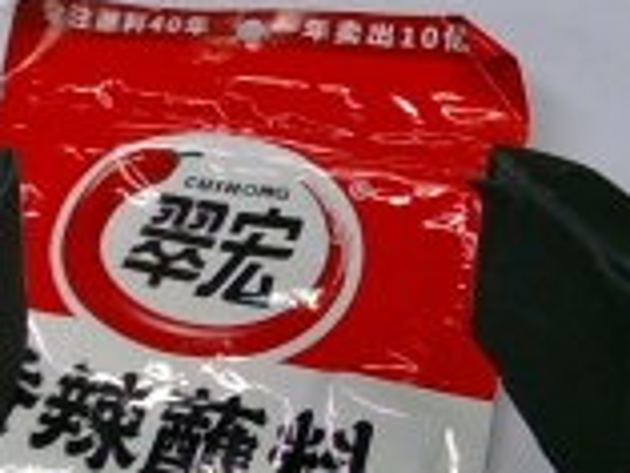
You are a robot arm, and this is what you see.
1. For this image, determine the depth of point column 575, row 222. Use mm.
Around 85 millimeters.
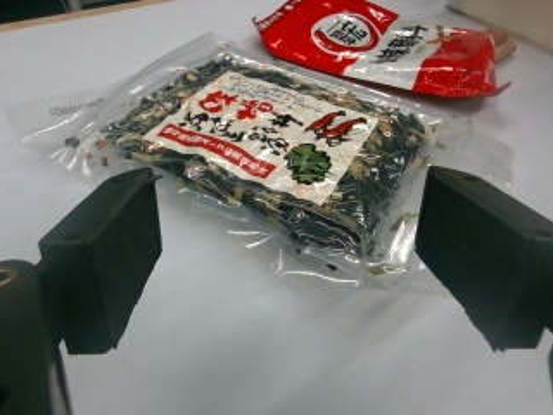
2. For this image, determine the depth of point column 75, row 113. Use mm.
Around 251 millimeters.
